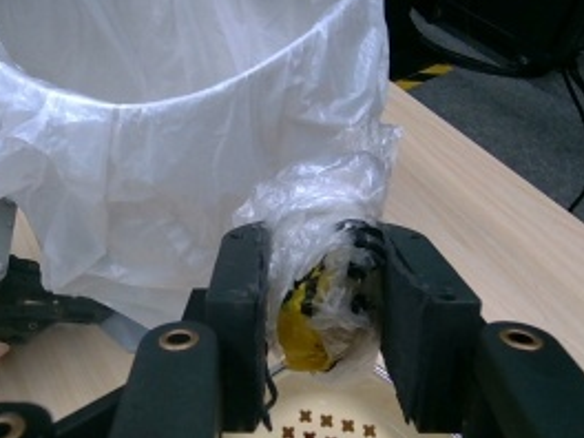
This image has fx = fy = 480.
Q: Which is closer: the spot at x=151, y=85, the spot at x=293, y=275?
A: spot at x=293, y=275
Q: Do you see a white bag anywhere? (yes/no)
A: yes
Q: Could you work out the distance between the spot at x=434, y=38 and the spot at x=401, y=29, in cm? Digits only.
A: 15.0
